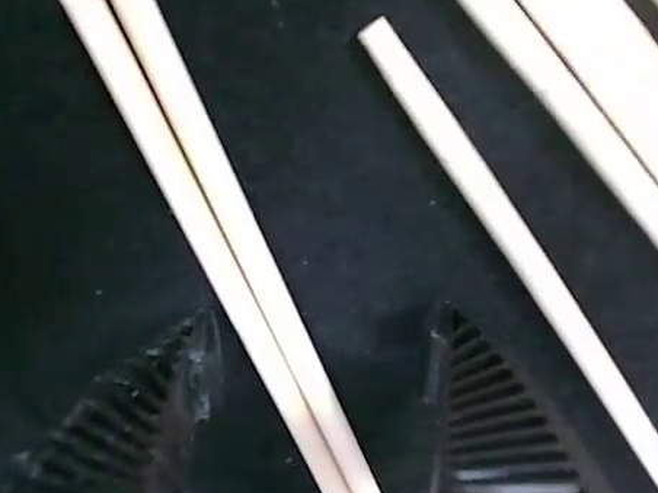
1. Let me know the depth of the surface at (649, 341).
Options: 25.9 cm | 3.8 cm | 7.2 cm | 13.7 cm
13.7 cm
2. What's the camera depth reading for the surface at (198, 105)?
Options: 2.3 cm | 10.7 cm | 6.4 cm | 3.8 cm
10.7 cm
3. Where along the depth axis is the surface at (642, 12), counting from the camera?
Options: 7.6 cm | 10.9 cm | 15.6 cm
10.9 cm
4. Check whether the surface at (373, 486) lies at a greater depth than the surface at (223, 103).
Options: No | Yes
Yes
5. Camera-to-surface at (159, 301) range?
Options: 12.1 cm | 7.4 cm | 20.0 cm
12.1 cm
